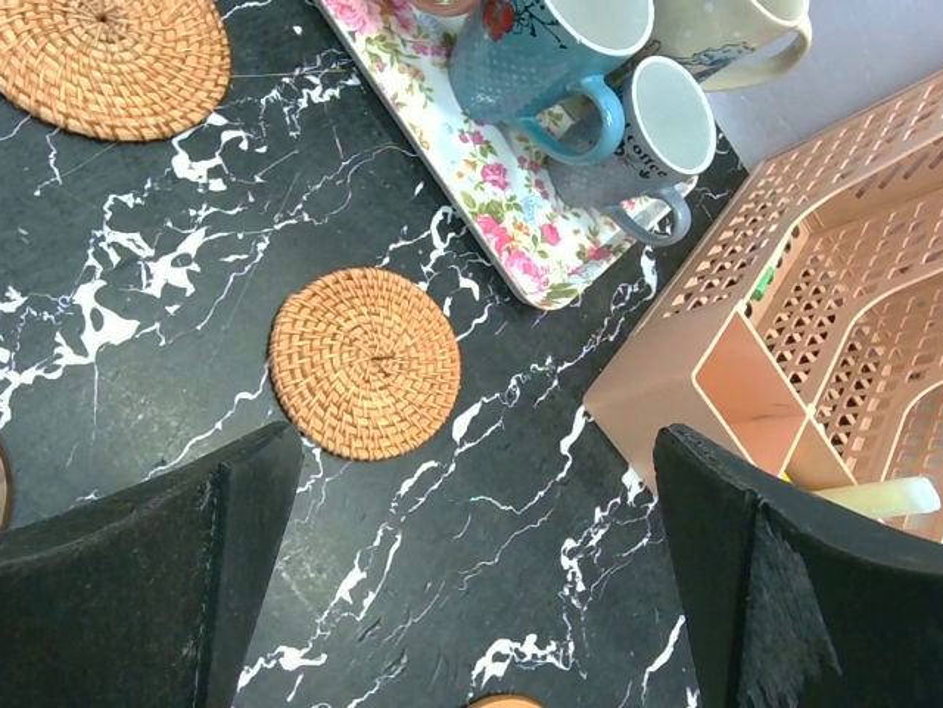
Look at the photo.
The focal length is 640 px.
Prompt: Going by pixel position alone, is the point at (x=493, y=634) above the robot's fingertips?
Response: No.

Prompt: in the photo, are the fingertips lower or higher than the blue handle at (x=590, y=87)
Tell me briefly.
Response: In the photo, the fingertips appear lower than the blue handle at (x=590, y=87).

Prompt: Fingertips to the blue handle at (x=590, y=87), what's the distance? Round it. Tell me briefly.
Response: My estimate: 0.24 meters.

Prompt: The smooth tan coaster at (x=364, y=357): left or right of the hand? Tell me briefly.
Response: My answer: left.

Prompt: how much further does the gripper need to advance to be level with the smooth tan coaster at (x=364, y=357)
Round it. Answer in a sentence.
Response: It's 0.12 meters.

